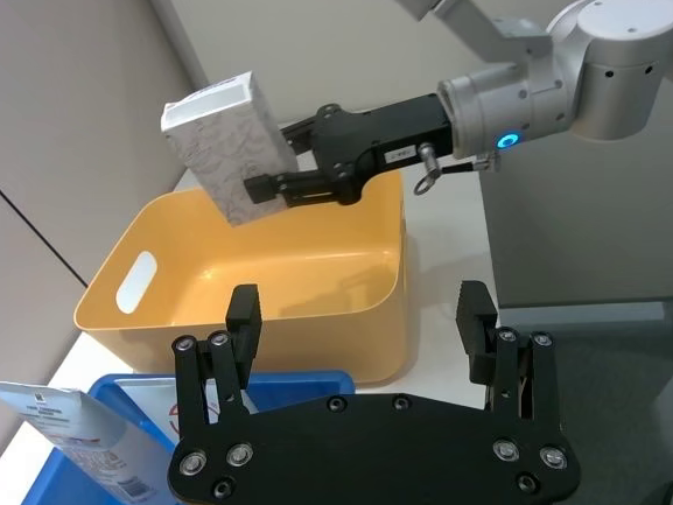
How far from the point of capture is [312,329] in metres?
0.35

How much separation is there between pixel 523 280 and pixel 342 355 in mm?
923

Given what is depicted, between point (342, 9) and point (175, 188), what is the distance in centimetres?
42.5

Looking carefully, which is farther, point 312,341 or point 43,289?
point 43,289

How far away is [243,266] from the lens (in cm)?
59.0

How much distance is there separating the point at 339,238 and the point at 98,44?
0.47m

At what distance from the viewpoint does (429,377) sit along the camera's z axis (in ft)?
1.38

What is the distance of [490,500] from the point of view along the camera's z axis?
0.09 meters

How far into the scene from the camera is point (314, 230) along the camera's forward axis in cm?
54.2

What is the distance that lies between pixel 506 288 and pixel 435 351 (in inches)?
32.89

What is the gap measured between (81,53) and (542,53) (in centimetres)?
61.3

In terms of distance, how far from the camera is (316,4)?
757 mm

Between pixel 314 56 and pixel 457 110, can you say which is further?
pixel 314 56

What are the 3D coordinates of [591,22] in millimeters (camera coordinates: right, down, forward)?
(161, -145, 282)

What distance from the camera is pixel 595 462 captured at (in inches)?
38.89

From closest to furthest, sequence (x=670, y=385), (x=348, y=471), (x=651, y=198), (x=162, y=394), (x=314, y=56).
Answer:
(x=348, y=471), (x=162, y=394), (x=314, y=56), (x=651, y=198), (x=670, y=385)

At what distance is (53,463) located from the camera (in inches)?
13.94

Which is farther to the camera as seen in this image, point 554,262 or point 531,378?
point 554,262

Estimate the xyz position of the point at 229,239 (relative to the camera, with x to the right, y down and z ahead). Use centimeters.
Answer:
(-13.2, -1.6, 56.8)

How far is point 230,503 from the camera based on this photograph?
0.09 m

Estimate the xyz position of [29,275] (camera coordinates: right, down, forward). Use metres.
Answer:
(-0.353, 0.027, 0.527)

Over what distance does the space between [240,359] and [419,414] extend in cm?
6.4

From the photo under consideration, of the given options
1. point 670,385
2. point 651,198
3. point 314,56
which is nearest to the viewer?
point 314,56
